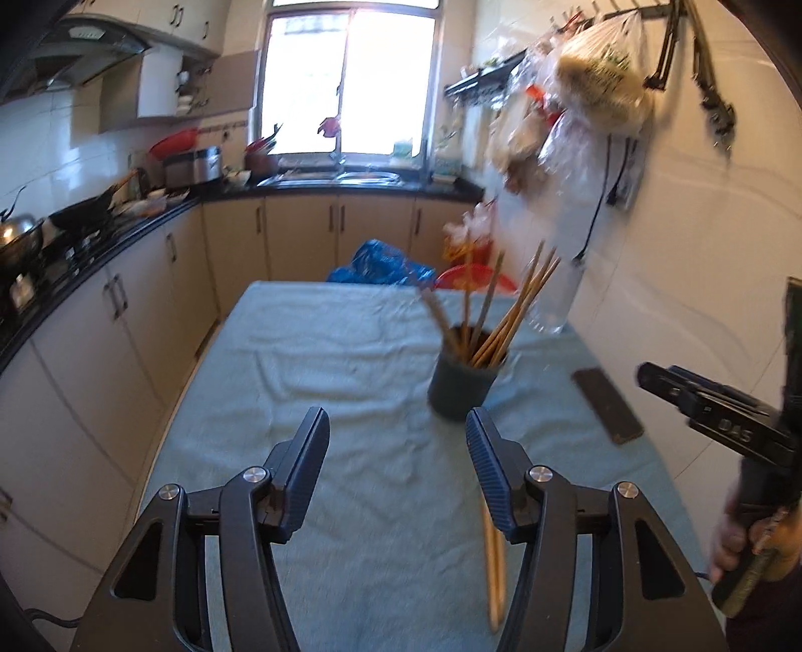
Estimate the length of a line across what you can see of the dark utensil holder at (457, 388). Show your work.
Actual size ≈ 6.9 cm
Opposite edges: (433, 374), (488, 391)
Size in the image = sqrt((488 - 433)^2 + (391 - 374)^2) = 58 px
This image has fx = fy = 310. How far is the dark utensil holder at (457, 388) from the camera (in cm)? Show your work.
Distance = focal length * actual size / size in the image = 310 * 6.9 / 58 = 36.9 cm
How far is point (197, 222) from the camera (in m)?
1.224
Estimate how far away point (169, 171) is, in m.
1.068
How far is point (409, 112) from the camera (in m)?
1.613
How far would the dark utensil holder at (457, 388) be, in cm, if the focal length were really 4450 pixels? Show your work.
Distance = focal length * actual size / size in the image = 4450 * 6.9 / 58 = 529.4 cm
